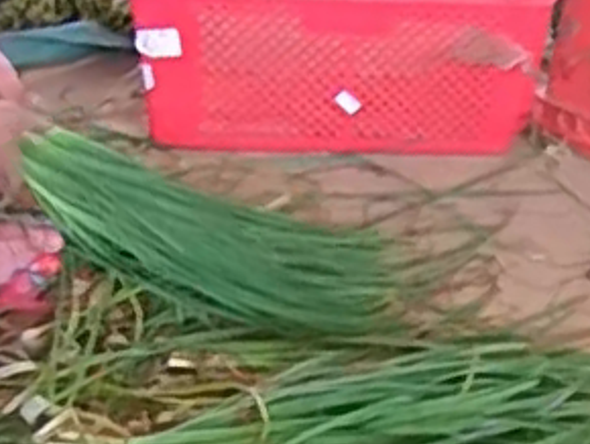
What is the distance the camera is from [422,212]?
5.229 ft

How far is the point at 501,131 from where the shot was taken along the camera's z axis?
1.782 meters

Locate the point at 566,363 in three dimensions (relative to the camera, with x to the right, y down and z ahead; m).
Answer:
(0.296, 0.154, 1.238)

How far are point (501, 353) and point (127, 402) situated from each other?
40.3cm

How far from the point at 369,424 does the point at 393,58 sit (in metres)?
0.656

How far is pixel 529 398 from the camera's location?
1165 mm

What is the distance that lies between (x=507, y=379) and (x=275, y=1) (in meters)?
0.656

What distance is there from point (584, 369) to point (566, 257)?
0.296 m

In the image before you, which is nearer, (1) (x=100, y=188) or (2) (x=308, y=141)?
(1) (x=100, y=188)

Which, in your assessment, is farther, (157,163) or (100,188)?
(157,163)

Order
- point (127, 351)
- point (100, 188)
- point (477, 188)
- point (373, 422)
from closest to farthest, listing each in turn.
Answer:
point (373, 422)
point (127, 351)
point (100, 188)
point (477, 188)

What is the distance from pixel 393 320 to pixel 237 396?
0.957ft

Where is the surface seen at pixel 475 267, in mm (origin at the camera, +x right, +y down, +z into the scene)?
(232, 59, 1481)

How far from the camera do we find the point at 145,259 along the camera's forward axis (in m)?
1.408

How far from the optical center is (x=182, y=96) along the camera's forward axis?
5.547 ft

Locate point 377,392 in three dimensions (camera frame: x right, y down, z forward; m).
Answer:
(0.082, 0.171, 1.156)

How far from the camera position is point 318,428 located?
1.123 meters

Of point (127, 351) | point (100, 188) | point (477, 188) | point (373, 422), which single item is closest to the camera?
point (373, 422)

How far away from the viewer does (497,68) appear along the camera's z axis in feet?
5.269

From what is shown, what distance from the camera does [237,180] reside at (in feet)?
5.497

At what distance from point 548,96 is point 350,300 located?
54.3 centimetres

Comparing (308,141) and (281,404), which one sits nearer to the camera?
(281,404)

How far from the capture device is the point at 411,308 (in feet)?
4.612
